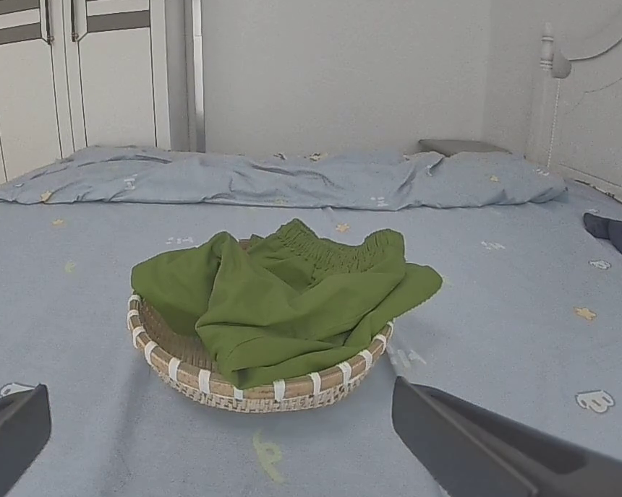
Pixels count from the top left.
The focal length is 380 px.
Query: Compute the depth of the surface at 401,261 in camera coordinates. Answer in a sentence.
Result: Seen from the camera, the surface at 401,261 lies at a depth of 38.9 cm.
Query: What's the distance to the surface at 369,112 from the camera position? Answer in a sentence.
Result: The estimated depth of the surface at 369,112 from the camera is 187.6 cm.
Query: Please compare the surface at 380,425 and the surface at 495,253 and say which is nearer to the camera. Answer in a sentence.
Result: Between the surface at 380,425 and the surface at 495,253, the lens is nearest to the surface at 380,425.
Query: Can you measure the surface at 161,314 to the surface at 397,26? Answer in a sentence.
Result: The 3D distance between the surface at 161,314 and the surface at 397,26 comes to 190.1 cm.
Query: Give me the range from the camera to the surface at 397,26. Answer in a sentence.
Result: The distance between the lens and the surface at 397,26 is 172.2 cm.
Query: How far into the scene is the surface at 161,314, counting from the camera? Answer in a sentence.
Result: The depth of the surface at 161,314 is 36.3 cm.
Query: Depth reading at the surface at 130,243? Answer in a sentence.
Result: The distance from the camera to the surface at 130,243 comes out to 62.9 cm.
